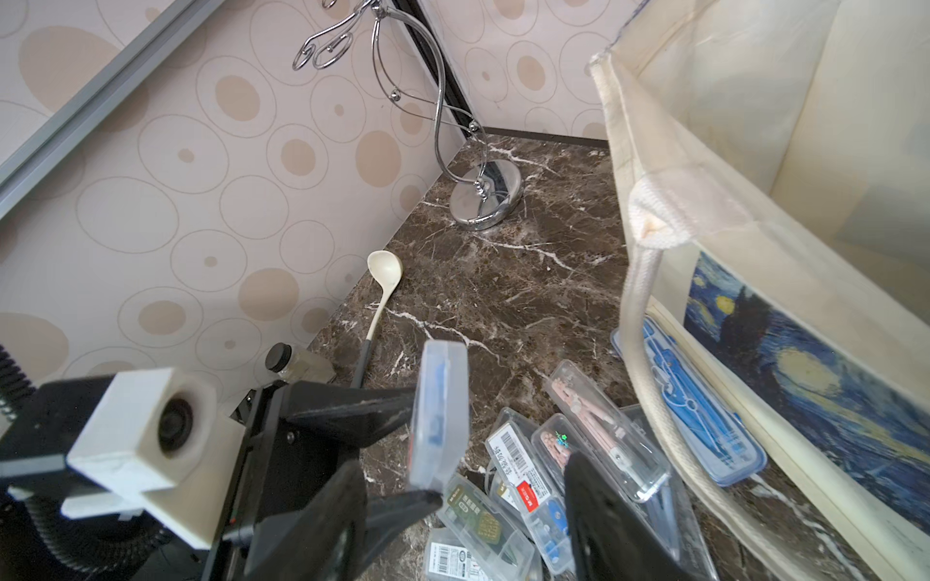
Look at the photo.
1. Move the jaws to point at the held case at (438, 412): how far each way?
Left 0.010 m, up 0.000 m
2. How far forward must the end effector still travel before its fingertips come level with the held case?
0.022 m
